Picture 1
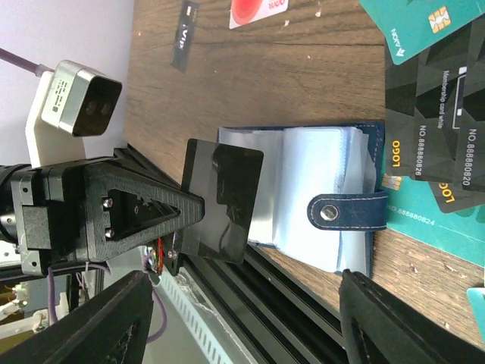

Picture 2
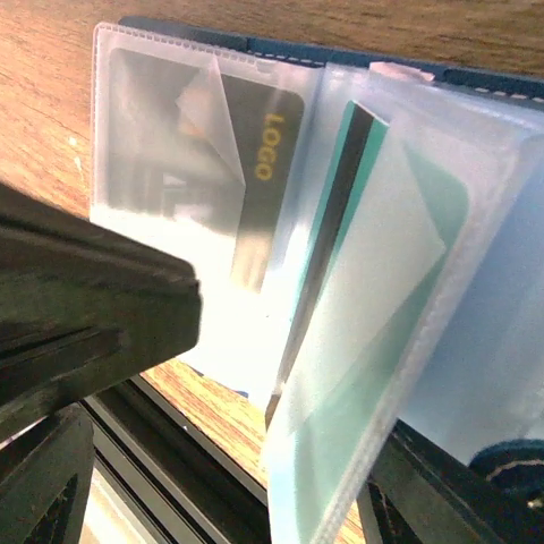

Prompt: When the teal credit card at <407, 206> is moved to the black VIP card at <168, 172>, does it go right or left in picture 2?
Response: Left

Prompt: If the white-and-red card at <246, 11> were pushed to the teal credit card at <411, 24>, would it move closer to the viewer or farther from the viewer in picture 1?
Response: Closer

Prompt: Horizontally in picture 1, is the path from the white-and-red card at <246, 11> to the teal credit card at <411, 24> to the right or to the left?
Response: Right

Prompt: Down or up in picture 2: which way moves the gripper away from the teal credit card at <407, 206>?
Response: Down

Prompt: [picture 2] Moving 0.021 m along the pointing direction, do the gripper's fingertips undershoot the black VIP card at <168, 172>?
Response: Yes

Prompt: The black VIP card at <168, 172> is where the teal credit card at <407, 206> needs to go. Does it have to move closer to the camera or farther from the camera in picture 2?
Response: Farther

